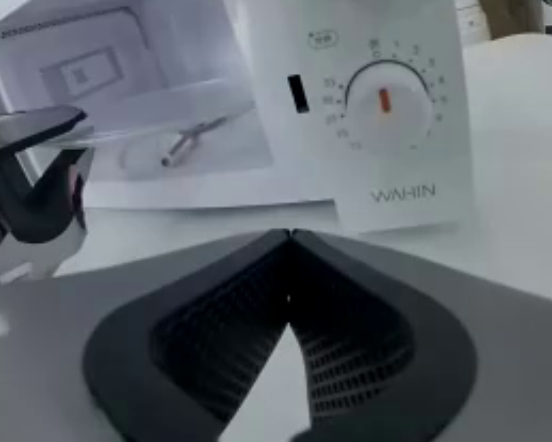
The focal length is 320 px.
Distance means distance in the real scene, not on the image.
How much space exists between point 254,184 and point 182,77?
0.326 metres

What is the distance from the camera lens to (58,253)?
0.606 ft

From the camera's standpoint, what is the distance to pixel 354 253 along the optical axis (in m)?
0.101

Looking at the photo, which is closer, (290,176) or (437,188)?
(437,188)

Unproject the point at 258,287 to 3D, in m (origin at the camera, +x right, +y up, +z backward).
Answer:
(-0.005, -0.020, -0.103)

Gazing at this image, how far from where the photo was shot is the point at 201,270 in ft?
0.305

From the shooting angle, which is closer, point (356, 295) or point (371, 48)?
point (356, 295)

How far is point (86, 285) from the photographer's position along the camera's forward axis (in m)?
0.083

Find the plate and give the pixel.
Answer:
(128, 116)

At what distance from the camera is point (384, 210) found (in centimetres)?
16.5

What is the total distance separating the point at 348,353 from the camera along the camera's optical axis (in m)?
0.095

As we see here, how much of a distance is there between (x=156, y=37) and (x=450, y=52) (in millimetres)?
446

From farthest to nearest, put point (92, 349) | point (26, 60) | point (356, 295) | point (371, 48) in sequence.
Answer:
point (26, 60), point (371, 48), point (356, 295), point (92, 349)

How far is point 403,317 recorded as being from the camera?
0.073 meters

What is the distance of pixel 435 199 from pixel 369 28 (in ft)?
0.297

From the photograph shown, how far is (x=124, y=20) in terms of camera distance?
0.373 m

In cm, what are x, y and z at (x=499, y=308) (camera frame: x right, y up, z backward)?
(5.1, -2.4, -7.1)

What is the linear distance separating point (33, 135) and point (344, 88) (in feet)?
0.642
